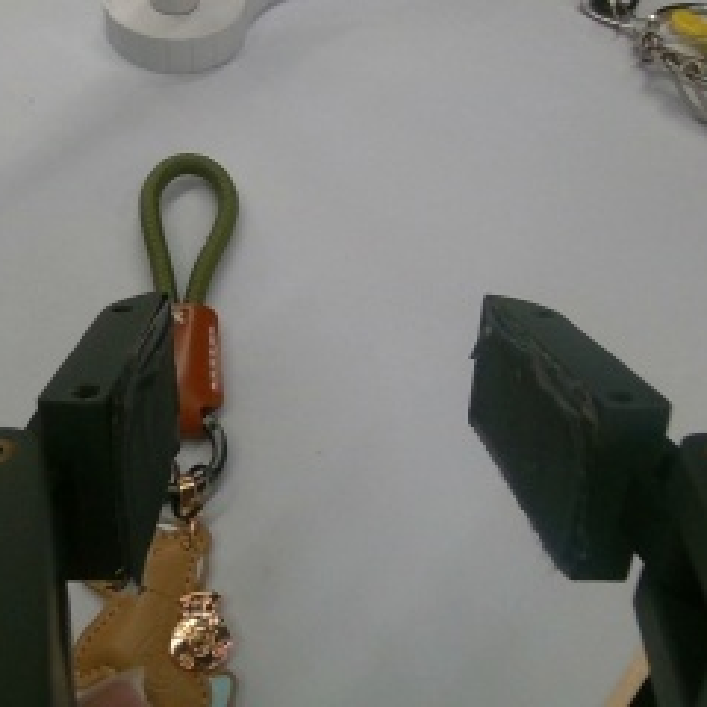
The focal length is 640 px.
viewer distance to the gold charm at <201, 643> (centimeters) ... 16.5
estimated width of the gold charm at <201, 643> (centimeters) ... 1.4
